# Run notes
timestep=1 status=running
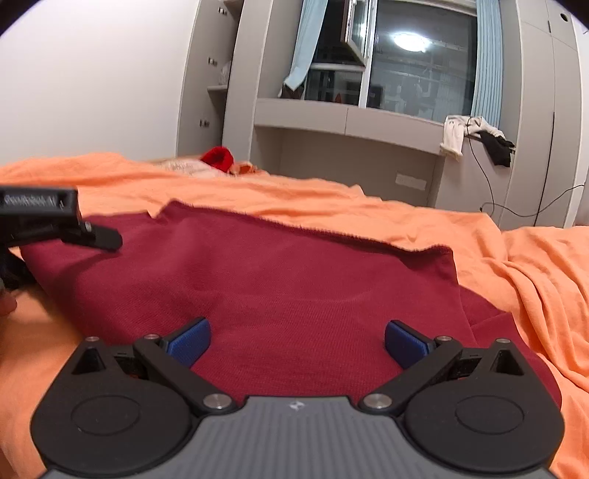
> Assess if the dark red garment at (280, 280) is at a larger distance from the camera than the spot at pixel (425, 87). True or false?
false
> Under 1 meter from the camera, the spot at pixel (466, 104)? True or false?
false
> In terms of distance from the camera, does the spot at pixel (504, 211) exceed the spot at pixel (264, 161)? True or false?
false
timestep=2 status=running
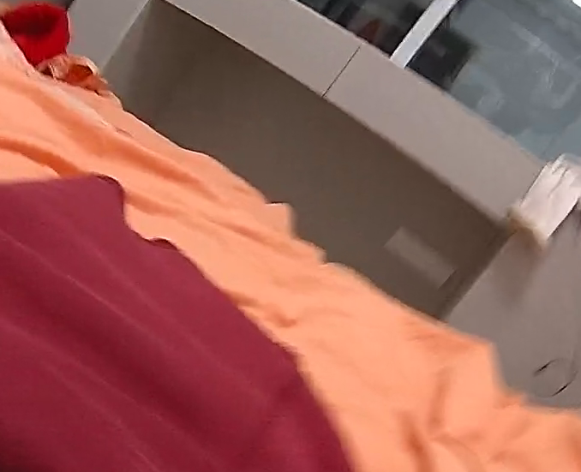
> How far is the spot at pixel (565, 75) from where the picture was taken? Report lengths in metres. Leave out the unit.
2.49
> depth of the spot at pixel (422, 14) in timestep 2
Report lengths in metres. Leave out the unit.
2.46
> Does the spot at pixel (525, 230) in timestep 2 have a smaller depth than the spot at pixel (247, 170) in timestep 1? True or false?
false
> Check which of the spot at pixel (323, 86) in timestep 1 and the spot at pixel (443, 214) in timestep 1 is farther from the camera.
spot at pixel (323, 86) in timestep 1
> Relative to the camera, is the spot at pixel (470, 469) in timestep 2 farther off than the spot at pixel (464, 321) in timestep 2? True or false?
false
